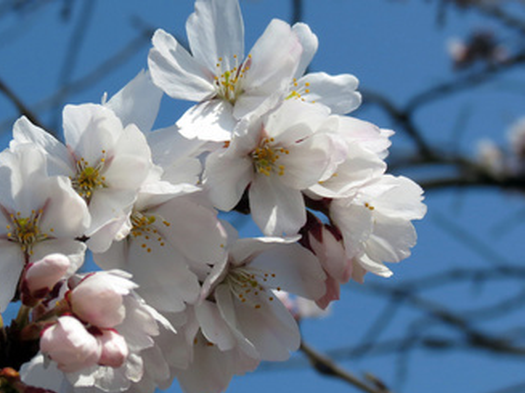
How wide must the gripper open to fit around the white petal at (273,60) in inches? Just the number. 0.5
Compute the norm of the vector from the flower center at (249,286) to the open blossom facing camera at (16,218). Report lengths in inches. Just the number. 2.5
What is the length of the white petal at (273,60) at its widest or tallest, whichever is longer in inches? Just the number. 0.8
